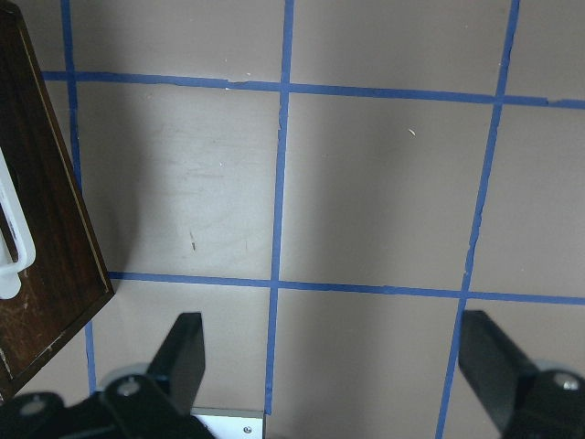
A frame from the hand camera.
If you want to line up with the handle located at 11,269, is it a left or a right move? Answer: Left.
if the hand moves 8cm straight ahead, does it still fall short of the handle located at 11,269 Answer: Yes.
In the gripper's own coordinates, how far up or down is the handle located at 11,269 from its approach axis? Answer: Down by 4.2cm.
